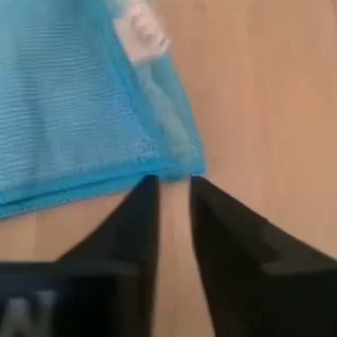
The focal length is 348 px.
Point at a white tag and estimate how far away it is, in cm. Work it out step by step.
Pixel: (145, 32)
Edges: (116, 35), (158, 16)
Size in the image = sqrt((158 - 116)^2 + (35 - 16)^2) = 46 px
Actual size: about 2.3 cm
Distance = focal length * actual size / size in the image = 348 * 2.3 / 46 = 17.4 cm
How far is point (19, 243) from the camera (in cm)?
13.1
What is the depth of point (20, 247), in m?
0.130
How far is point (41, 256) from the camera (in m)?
0.130
